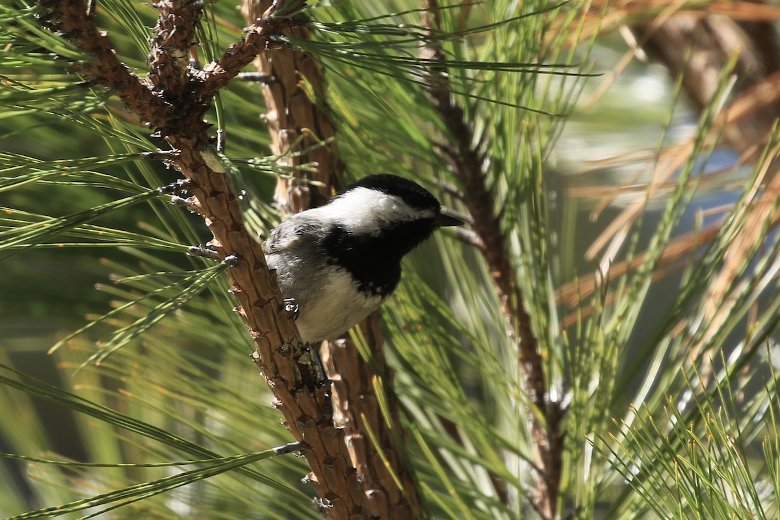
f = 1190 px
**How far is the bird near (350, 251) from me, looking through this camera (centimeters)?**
35.9 cm.

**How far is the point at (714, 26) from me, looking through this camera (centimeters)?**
44.2 cm.

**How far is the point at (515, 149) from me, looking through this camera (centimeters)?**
33.2 cm.

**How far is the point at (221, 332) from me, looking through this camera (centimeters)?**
33.9 cm.

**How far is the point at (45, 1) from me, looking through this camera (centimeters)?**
23.4 cm.

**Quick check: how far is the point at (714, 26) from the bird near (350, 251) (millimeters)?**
177 mm.

